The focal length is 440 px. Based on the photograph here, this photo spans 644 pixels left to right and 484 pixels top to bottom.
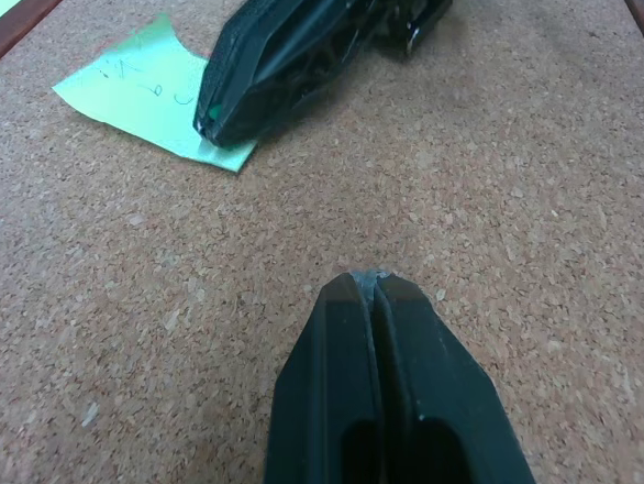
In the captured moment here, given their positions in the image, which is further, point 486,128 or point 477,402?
point 486,128

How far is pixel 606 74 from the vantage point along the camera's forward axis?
0.496 feet

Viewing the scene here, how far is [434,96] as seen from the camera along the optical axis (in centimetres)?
14.9

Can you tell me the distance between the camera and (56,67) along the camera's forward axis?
0.576 ft

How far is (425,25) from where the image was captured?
15.9 centimetres

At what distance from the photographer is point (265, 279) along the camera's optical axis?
10.9cm

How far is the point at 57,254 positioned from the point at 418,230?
0.320 ft

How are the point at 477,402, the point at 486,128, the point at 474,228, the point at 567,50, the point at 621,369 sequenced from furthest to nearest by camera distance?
the point at 567,50
the point at 486,128
the point at 474,228
the point at 621,369
the point at 477,402

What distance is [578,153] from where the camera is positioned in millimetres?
129

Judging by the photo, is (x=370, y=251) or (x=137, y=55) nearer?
(x=370, y=251)

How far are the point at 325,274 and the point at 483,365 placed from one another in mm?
42

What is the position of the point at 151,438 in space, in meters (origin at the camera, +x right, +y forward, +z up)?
(-0.035, 0.088, -0.040)

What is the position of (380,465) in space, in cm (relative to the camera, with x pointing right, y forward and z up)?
(0.8, 6.1, -3.2)

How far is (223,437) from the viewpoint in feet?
0.287

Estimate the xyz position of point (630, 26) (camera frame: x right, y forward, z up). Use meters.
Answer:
(0.122, 0.168, 0.085)

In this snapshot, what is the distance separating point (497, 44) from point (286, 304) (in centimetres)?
13.4

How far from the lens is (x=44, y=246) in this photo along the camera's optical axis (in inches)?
4.71

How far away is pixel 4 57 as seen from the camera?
0.602 feet

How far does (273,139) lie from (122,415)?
0.090 metres

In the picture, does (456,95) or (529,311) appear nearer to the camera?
(529,311)

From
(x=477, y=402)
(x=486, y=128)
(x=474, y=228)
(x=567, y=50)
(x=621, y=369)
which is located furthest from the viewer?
(x=567, y=50)

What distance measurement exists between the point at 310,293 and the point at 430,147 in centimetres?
6.2

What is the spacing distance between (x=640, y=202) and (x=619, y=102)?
1.78 inches
